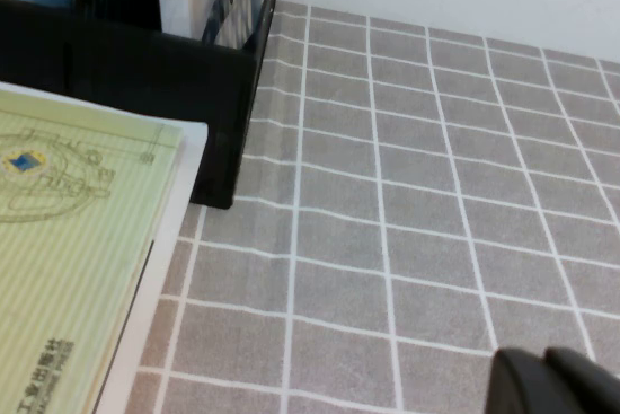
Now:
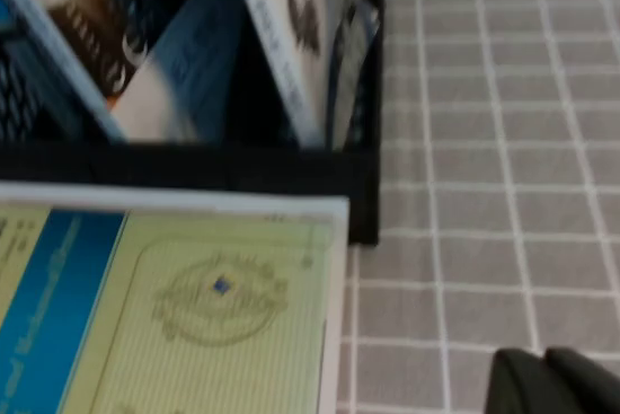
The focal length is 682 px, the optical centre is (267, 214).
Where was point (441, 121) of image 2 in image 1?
[316, 112]
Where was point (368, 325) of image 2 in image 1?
[202, 286]
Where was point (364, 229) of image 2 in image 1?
[218, 177]
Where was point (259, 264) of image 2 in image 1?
[82, 151]
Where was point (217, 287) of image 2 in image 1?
[17, 162]
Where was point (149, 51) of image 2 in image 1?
out of view
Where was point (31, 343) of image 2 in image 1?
out of view
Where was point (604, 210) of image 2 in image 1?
[472, 216]
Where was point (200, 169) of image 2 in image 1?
[30, 46]
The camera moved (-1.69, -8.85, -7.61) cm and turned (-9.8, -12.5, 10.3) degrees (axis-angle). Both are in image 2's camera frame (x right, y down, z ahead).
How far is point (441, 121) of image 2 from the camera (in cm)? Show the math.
Same point in image 1: (316, 112)
Lens distortion: small
Corrected for the turn = (316, 112) rotated by (9.8, 12.5, -10.3) degrees = (443, -40)
Parallax in y = -40 - 121 = -161 px
Pixels from centre = -40 - 214 = -254 px
Depth = (focal length * move down - pixels from centre * move ahead) / parallax = (682 * (-8.85) - (-254) * (-7.61)) / (-161) = (-6035.7 - 1932.94) / (-161) = -7968.64 / (-161) = 49.5 cm
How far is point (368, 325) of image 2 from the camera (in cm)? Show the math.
Same point in image 1: (202, 286)
Lens distortion: small
Corrected for the turn = (202, 286) rotated by (9.8, 12.5, -10.3) degrees = (354, 166)
Parallax in y = 166 - 325 = -159 px
Pixels from centre = 166 - 214 = -48 px
Depth = (focal length * move down - pixels from centre * move ahead) / parallax = (682 * (-8.85) - (-48) * (-7.61)) / (-159) = (-6035.7 - 365.28) / (-159) = -6400.98 / (-159) = 40.3 cm
